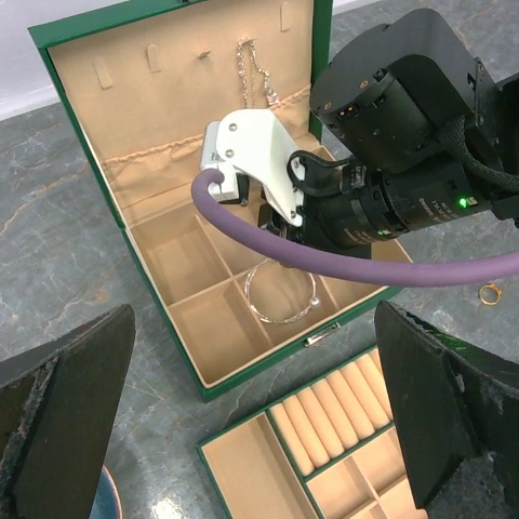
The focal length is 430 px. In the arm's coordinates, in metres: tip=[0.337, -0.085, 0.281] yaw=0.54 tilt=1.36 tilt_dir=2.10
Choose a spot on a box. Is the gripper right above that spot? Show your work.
Box: at (142, 70)
Where the gripper would land: (242, 415)
Gap right in the image ≈ -0.084 m
Gap up in the image ≈ 0.225 m
Image right, in the arm's axes = (cos(yaw), sin(yaw)) = (cos(0.54), sin(0.54)) = (0.858, 0.514)
Image up, in the arm's axes = (-sin(yaw), cos(yaw)) = (-0.514, 0.858)
Move = gap right * image right + gap up * image up = -0.084 * (0.858, 0.514) + 0.225 * (-0.514, 0.858) = (-0.188, 0.150) m
Goal = tip + move = (0.337, -0.085) + (-0.188, 0.150) = (0.149, 0.065) m
Length of the move = sqrt((-0.188)^2 + 0.150^2) = 0.241 m
Lined up (within 0.02 m)? 0.241 >= 0.02, so no
